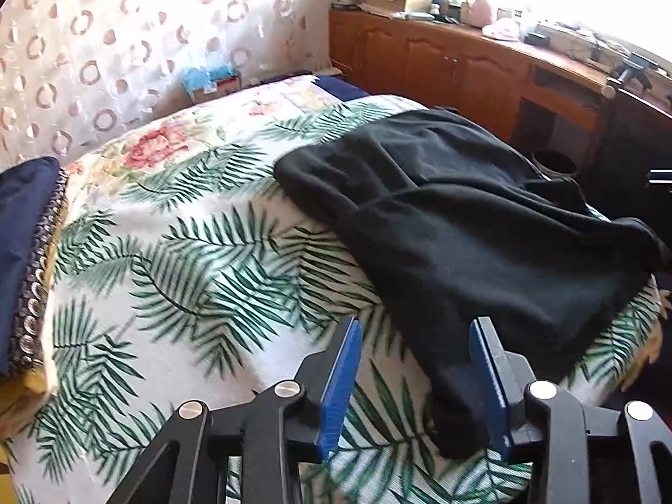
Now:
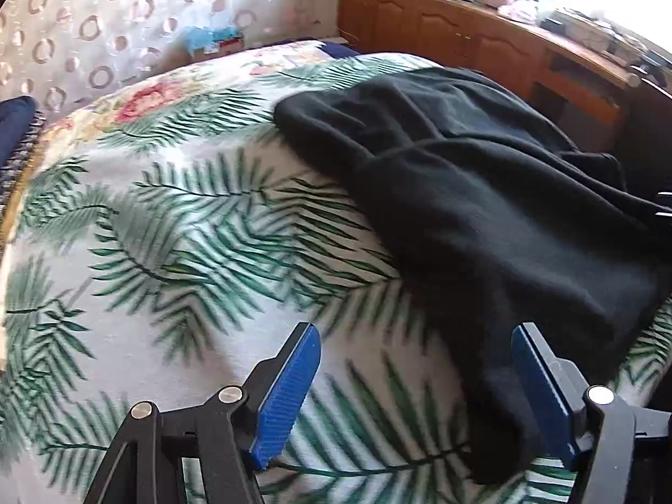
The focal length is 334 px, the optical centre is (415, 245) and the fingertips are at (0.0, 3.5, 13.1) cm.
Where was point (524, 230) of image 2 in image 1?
[479, 259]
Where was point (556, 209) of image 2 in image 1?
[510, 238]
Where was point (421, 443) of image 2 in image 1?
[400, 427]
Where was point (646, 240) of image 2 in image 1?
[598, 255]
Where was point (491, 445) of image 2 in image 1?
[452, 428]
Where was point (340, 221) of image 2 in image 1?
[334, 260]
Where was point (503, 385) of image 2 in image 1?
[457, 381]
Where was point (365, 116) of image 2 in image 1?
[349, 168]
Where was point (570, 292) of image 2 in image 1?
[515, 307]
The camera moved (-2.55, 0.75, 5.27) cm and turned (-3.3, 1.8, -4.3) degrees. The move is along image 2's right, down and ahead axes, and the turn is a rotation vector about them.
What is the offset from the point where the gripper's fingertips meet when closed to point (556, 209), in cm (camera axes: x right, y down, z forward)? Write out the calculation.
In image 1: (510, 238)
Lens distortion: too large to triangulate
Depth by eye ~ 20.1 cm
Right of the camera ~ 9.1 cm
Down from the camera ~ -2.3 cm
Offset = (right, down, depth) - fingertips = (9.1, -2.3, 20.1) - (0.0, 3.5, 13.1) = (9.1, -5.8, 7.0) cm
Between the fingers? no
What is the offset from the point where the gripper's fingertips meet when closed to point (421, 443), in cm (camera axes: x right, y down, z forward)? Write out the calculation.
In image 1: (400, 427)
Lens distortion: too large to triangulate
Depth by eye ~ 13.3 cm
Right of the camera ~ 0.3 cm
Down from the camera ~ 9.0 cm
Offset = (right, down, depth) - fingertips = (0.3, 9.0, 13.3) - (0.0, 3.5, 13.1) = (0.3, 5.5, 0.2) cm
Between the fingers? no
